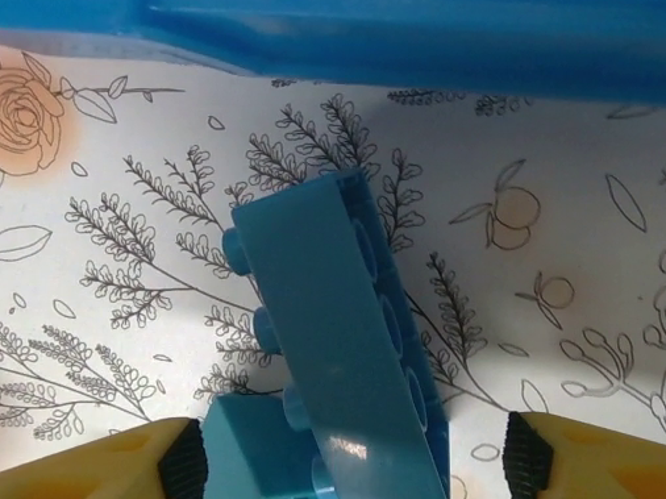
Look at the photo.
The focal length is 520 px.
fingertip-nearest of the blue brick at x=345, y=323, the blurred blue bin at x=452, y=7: blue brick
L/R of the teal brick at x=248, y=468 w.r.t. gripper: left
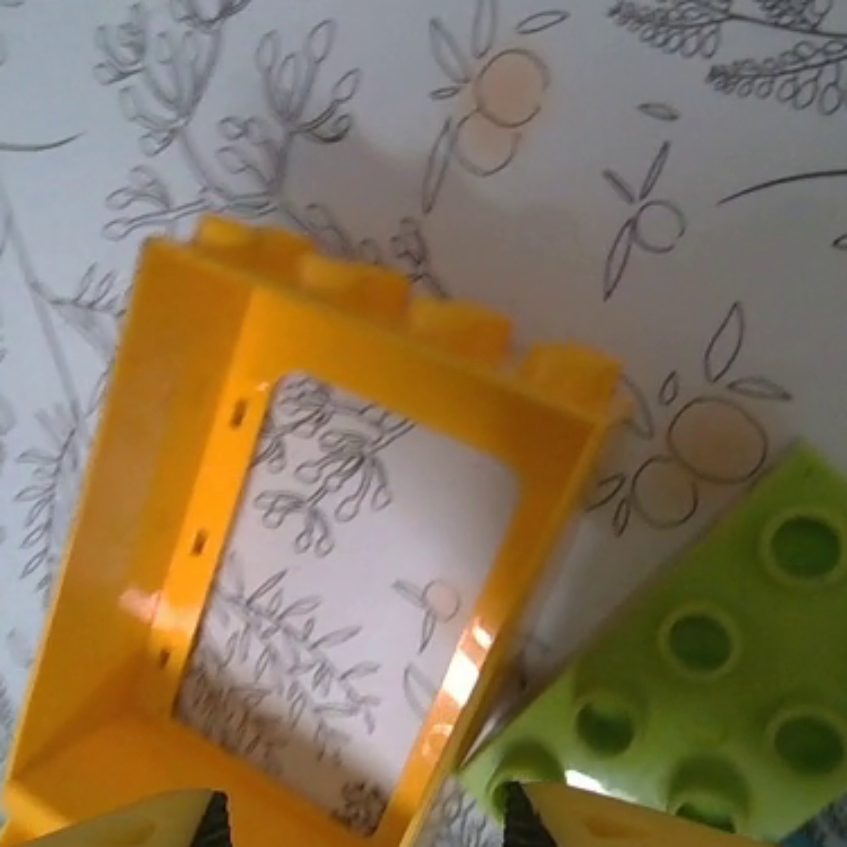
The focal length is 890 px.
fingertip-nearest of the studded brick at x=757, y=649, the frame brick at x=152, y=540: studded brick
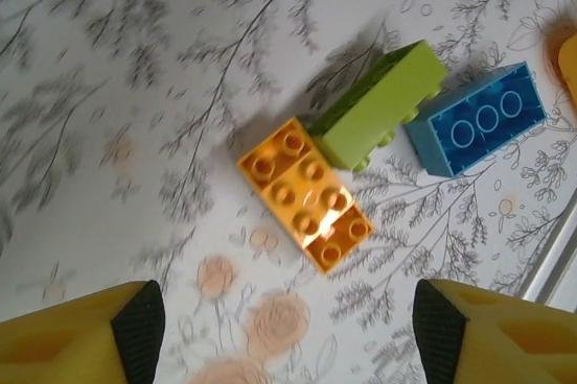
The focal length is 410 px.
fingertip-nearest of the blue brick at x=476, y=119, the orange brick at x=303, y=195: orange brick
